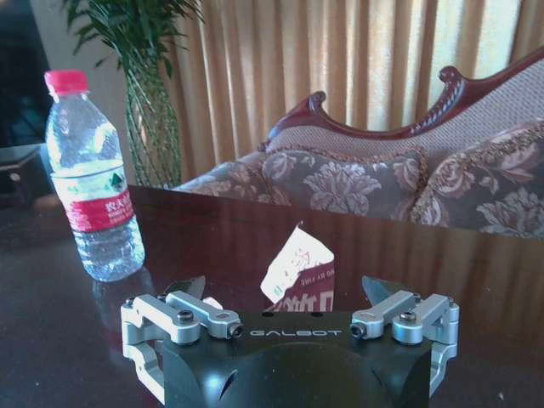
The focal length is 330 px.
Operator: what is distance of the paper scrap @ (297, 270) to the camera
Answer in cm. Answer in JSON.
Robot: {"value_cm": 24}
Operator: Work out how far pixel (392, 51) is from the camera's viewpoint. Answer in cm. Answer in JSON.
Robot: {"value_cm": 184}
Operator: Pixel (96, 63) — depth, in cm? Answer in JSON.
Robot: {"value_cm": 242}
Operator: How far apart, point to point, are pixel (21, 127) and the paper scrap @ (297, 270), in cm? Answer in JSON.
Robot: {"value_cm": 241}
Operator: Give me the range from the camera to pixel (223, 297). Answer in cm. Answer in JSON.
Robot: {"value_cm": 31}
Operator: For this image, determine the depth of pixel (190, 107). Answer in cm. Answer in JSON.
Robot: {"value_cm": 259}
